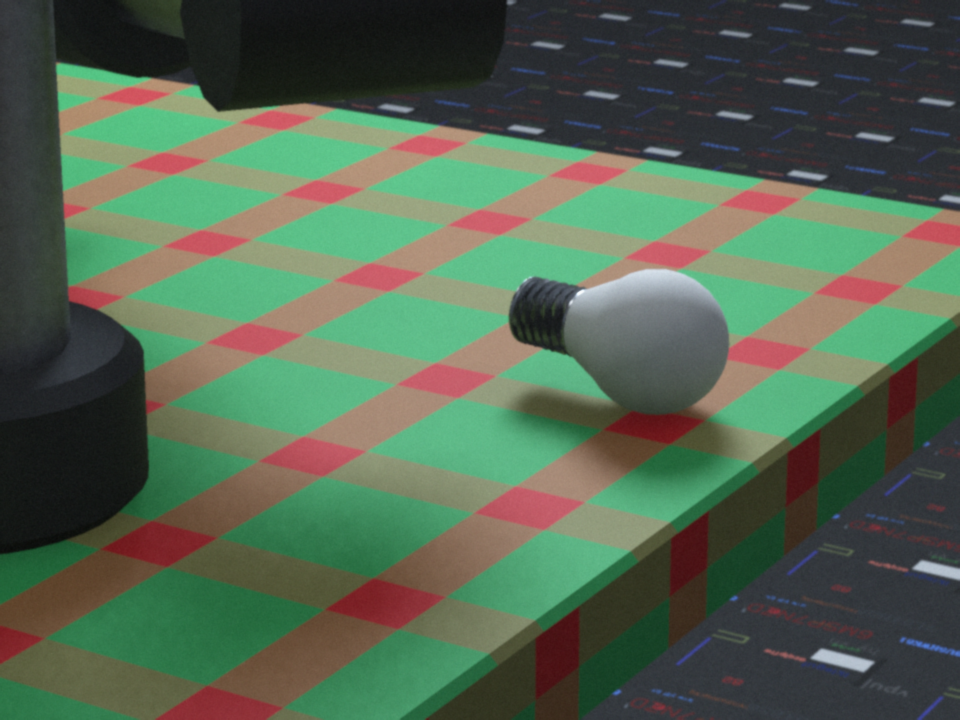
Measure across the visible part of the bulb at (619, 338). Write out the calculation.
True span ~ 2.9 cm
Opposite edges: (619, 279), (619, 403)
Apparent span = 403 - 279 = 124 px
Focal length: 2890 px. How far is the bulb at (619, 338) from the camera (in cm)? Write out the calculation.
Depth = focal length * true span / apparent span = 2890 * 2.9 / 124 = 67.6 cm
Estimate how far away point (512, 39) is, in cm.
411.1
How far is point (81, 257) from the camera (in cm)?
78.6
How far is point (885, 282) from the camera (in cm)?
76.5
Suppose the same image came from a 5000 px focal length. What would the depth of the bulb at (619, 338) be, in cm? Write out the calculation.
Depth = focal length * true span / apparent span = 5000 * 2.9 / 124 = 116.9 cm
